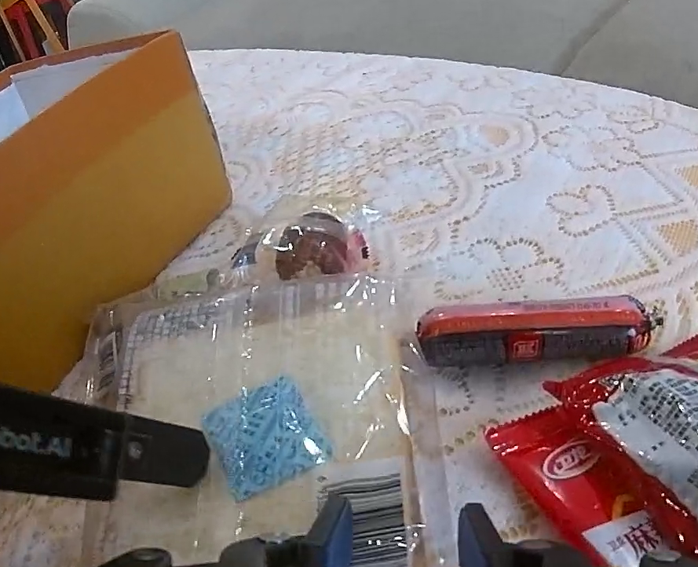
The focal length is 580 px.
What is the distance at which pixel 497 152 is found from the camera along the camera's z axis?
34.6 centimetres

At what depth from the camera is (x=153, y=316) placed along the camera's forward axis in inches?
9.02

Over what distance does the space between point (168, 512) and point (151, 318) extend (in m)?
0.086

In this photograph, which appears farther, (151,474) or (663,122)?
(663,122)

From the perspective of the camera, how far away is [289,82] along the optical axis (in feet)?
1.671

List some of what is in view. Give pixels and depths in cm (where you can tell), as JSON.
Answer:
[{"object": "grey-green fabric sofa", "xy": [416, 5], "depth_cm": 64.7}, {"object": "white lace tablecloth", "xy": [573, 177]}]

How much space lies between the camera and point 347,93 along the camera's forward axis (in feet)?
1.507

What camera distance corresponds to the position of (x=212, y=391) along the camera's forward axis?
0.199 m

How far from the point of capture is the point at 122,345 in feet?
0.792

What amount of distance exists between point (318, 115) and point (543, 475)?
334 millimetres

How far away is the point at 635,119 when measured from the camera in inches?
14.07

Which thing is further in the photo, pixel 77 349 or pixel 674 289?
pixel 77 349

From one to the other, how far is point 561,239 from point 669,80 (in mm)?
271

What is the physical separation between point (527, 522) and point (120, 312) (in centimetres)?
19.7

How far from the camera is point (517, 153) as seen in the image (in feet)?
1.121

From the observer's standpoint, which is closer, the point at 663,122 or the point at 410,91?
the point at 663,122

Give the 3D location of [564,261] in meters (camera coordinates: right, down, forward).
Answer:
(0.099, -0.012, 0.261)

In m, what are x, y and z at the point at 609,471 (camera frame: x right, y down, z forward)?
(0.082, 0.058, 0.165)
